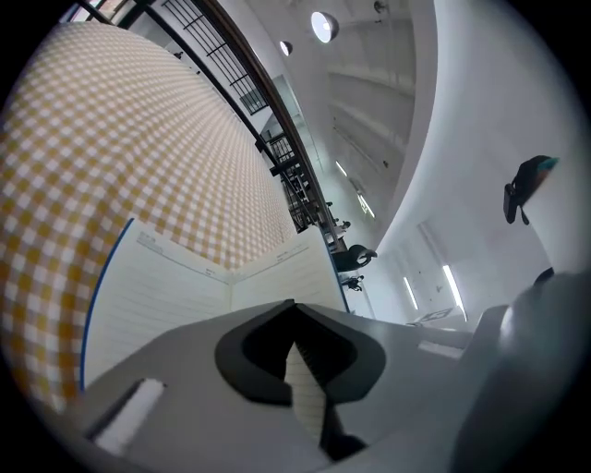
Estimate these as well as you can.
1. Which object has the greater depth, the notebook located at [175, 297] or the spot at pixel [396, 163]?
the spot at pixel [396, 163]
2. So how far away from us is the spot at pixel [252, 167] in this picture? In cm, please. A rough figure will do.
48 cm
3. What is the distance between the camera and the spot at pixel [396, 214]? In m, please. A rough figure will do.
2.26 m
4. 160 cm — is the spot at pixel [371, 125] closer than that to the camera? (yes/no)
no
